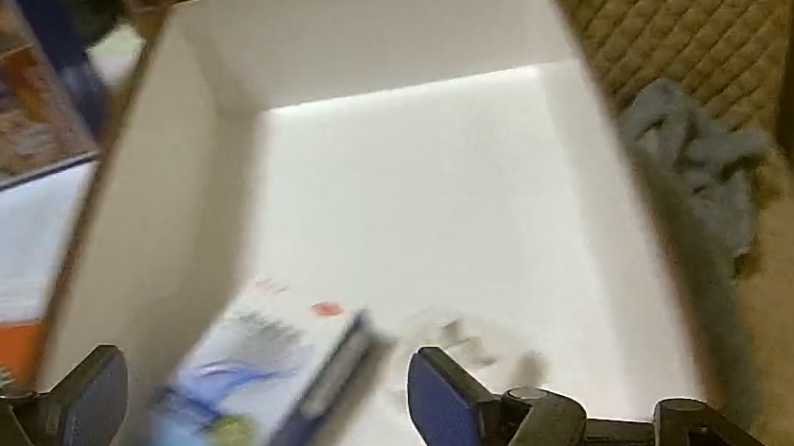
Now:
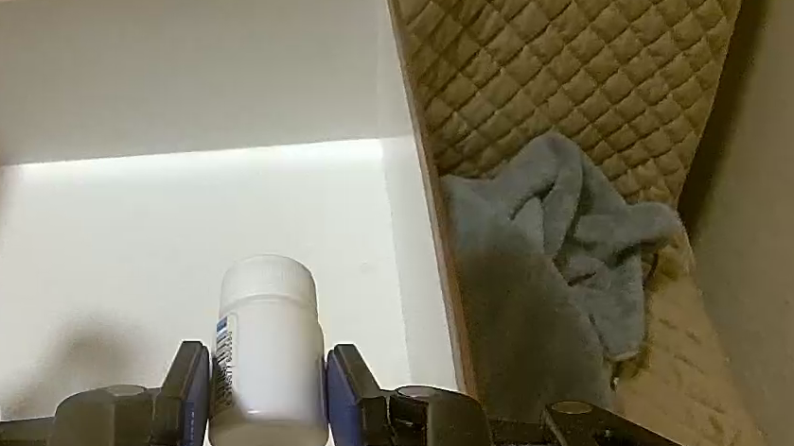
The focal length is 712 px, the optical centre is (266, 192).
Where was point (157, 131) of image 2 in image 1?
[380, 72]
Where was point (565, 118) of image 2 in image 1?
[669, 66]
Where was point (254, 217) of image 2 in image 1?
[457, 121]
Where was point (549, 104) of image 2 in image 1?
[654, 56]
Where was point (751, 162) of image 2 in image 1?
out of view
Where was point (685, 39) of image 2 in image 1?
out of view
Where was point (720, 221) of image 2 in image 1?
out of view
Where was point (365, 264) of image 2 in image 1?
[539, 140]
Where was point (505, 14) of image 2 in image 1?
out of view
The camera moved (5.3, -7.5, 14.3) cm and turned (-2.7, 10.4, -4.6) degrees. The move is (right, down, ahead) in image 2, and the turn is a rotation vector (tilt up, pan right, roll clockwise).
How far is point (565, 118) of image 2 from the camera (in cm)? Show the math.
In image 1: (669, 66)
Lens distortion: too large to triangulate
Depth by eye ≈ 61.3 cm
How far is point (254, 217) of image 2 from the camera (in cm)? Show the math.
In image 1: (457, 121)
Lens distortion: small
Corrected for the turn = (457, 121) rotated by (2.7, -10.4, 4.6) degrees = (330, 100)
Disparity in y = 100 − 217 = -117 px
Pixels from centre = 100 − 192 = -92 px
Depth = (focal length × move down − pixels from centre × move ahead) ÷ disparity = (712 × (-7.5) − (-92) × 14.3) ÷ (-117) = (-5340 − (-1315.6)) ÷ (-117) = -4024.4 ÷ (-117) = 34.4 cm
